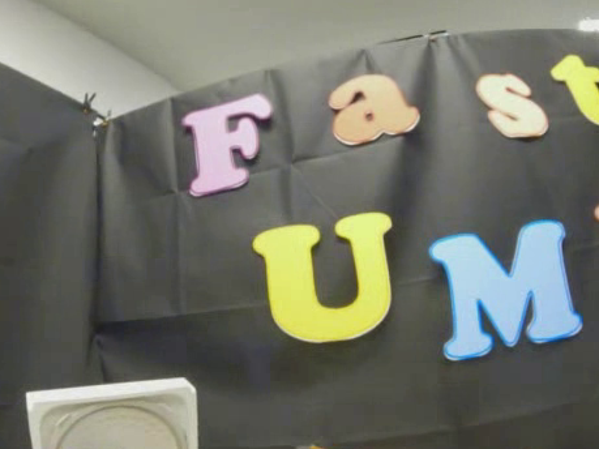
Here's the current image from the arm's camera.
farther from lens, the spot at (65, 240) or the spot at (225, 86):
The spot at (225, 86).
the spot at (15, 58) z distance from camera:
167.8 cm.
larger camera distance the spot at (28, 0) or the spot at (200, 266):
The spot at (28, 0).
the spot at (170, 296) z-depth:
108.8 cm.
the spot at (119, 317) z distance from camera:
110.6 cm.
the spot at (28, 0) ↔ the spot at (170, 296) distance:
238.8 cm.
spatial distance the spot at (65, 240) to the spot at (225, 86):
78.6 cm.
